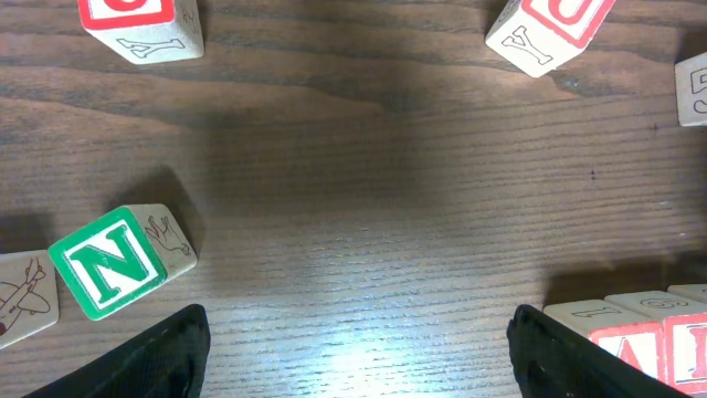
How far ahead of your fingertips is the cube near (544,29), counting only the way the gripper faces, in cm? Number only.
7.7
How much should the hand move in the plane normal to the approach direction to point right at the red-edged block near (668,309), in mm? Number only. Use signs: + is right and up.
(129, -31)
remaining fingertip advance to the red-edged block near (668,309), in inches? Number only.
1.6
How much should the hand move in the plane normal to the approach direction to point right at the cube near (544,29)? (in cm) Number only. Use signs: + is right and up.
(7.1, 7.1)
